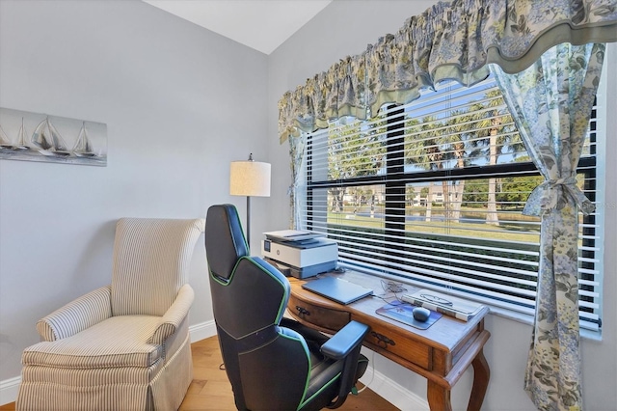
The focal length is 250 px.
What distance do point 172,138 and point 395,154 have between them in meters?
1.84

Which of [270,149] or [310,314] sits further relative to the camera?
[270,149]

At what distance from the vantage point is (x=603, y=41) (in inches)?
32.8

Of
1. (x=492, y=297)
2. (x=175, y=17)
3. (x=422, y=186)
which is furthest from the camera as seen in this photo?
(x=175, y=17)

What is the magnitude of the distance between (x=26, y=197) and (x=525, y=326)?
9.56ft

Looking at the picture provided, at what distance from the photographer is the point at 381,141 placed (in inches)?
69.4

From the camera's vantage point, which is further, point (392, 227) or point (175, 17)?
point (175, 17)

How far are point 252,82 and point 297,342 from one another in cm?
250

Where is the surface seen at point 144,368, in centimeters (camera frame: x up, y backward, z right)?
(-82, -126, -83)

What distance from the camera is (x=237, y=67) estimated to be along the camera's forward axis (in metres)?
2.47

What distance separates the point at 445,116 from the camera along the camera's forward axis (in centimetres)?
142

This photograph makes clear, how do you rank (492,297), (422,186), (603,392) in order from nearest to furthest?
(603,392), (492,297), (422,186)

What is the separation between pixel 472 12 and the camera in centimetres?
108

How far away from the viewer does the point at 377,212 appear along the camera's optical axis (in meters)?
1.80

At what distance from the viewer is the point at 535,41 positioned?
0.93 m

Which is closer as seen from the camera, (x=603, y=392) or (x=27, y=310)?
(x=603, y=392)

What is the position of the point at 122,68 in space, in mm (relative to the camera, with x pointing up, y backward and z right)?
(1063, -1920, -1436)

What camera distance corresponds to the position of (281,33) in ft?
7.66

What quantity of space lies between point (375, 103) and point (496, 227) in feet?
3.10

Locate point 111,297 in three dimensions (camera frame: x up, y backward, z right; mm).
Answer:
(-639, -1723, -1369)

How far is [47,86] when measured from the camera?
5.49 feet

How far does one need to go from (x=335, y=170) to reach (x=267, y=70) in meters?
1.45

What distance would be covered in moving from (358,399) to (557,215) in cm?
150
